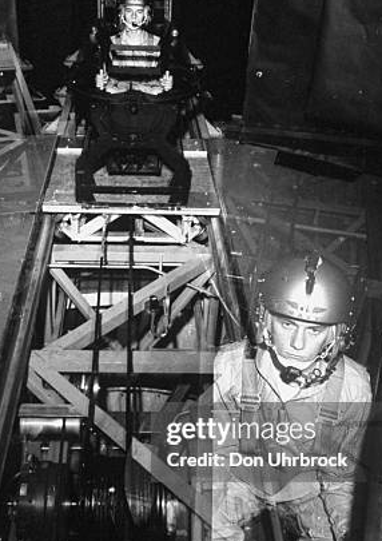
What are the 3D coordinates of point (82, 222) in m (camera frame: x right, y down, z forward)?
(-1.40, -0.61, 6.88)

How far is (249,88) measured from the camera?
30.5 ft

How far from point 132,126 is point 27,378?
329 centimetres

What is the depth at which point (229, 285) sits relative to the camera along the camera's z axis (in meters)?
6.04

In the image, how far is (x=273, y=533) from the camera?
378cm

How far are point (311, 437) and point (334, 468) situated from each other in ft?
0.89

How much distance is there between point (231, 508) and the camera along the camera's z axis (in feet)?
12.6

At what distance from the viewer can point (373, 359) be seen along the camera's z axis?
13.6ft

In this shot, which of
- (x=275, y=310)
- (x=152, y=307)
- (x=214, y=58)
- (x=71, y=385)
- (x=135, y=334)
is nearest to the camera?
(x=275, y=310)

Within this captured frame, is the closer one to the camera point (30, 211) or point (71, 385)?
point (71, 385)

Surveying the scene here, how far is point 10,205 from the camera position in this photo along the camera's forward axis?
7241 millimetres

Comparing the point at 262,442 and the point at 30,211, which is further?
the point at 30,211

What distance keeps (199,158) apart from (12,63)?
399 cm

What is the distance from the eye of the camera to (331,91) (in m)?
8.78

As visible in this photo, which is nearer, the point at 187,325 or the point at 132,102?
the point at 132,102

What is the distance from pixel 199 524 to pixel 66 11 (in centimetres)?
1217

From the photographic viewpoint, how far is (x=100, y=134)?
6565 mm

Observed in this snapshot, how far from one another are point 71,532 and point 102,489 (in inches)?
16.6

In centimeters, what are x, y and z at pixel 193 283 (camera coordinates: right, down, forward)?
(3, 18, 686)

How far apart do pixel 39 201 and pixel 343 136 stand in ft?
17.6

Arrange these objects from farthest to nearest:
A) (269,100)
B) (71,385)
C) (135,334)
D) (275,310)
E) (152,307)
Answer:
(269,100), (135,334), (152,307), (71,385), (275,310)

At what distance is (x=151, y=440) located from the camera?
5.38m

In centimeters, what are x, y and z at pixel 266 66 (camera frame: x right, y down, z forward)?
(126, -340, 910)
